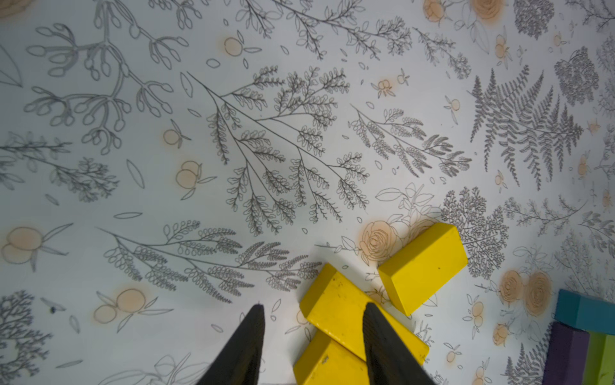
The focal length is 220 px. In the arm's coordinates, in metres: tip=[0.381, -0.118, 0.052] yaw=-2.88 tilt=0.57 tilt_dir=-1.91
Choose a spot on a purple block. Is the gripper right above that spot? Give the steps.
Purple block: at (564, 355)
Where the gripper would land: (290, 282)
Error right in the picture ≈ 0.258 m
Error up in the picture ≈ -0.094 m
Picture right, in the arm's axes = (cos(yaw), sin(yaw)) = (cos(-2.88), sin(-2.88)) = (-0.966, -0.259)
Picture up, in the arm's axes = (-sin(yaw), cos(yaw)) = (0.259, -0.966)
Move = error right × picture right + error up × picture up = 0.258 × (-0.966, -0.259) + (-0.094) × (0.259, -0.966) = (-0.274, 0.024) m
Target = tip + move = (0.381, -0.118) + (-0.274, 0.024) = (0.107, -0.094) m
Distance to move = √((-0.274)² + 0.024²) = 0.275 m
Lined up (within 0.02 m)? 0.275 ≥ 0.02, so no
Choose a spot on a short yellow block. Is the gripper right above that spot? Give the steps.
Short yellow block: at (327, 364)
Where the gripper would land: (290, 282)
Error right in the picture ≈ 0.018 m
Error up in the picture ≈ -0.041 m
Picture right, in the arm's axes = (cos(yaw), sin(yaw)) = (cos(-2.88), sin(-2.88)) = (-0.966, -0.259)
Picture up, in the arm's axes = (-sin(yaw), cos(yaw)) = (0.259, -0.966)
Move = error right × picture right + error up × picture up = 0.018 × (-0.966, -0.259) + (-0.041) × (0.259, -0.966) = (-0.028, 0.035) m
Target = tip + move = (0.381, -0.118) + (-0.028, 0.035) = (0.353, -0.083) m
Distance to move = √((-0.028)² + 0.035²) = 0.045 m
Lined up (within 0.02 m)? 0.045 ≥ 0.02, so no
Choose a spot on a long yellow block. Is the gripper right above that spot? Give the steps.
Long yellow block: at (428, 262)
Where the gripper would land: (290, 282)
Error right in the picture ≈ 0.090 m
Error up in the picture ≈ 0.006 m
Picture right, in the arm's axes = (cos(yaw), sin(yaw)) = (cos(-2.88), sin(-2.88)) = (-0.966, -0.259)
Picture up, in the arm's axes = (-sin(yaw), cos(yaw)) = (0.259, -0.966)
Move = error right × picture right + error up × picture up = 0.090 × (-0.966, -0.259) + 0.006 × (0.259, -0.966) = (-0.085, -0.029) m
Target = tip + move = (0.381, -0.118) + (-0.085, -0.029) = (0.296, -0.147) m
Distance to move = √((-0.085)² + (-0.029)²) = 0.090 m
Lined up (within 0.02 m)? 0.090 ≥ 0.02, so no
